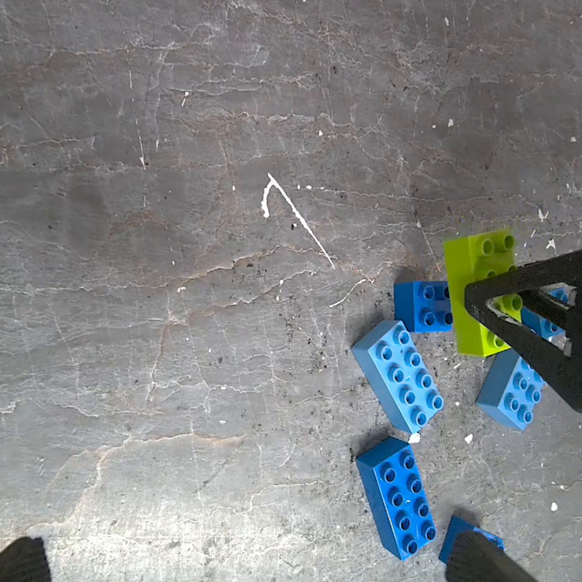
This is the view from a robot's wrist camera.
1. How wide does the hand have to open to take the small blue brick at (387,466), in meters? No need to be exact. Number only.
0.04
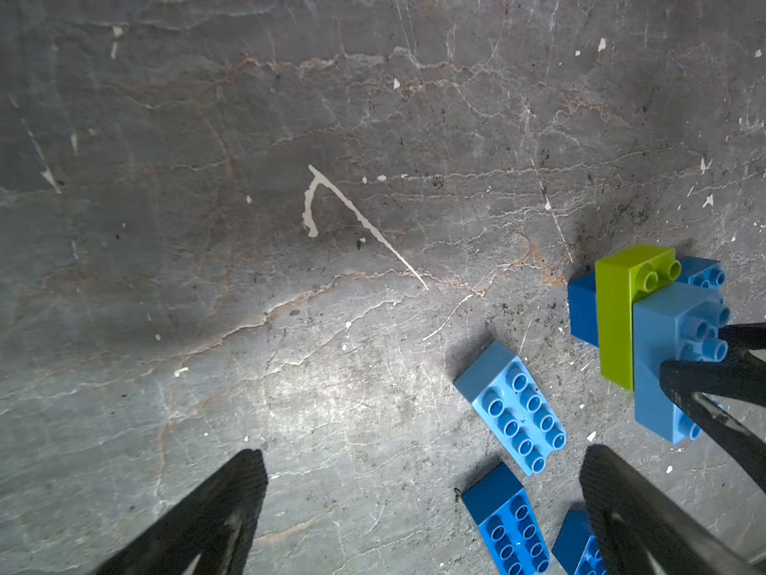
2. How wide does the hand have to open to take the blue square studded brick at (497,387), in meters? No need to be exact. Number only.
0.03
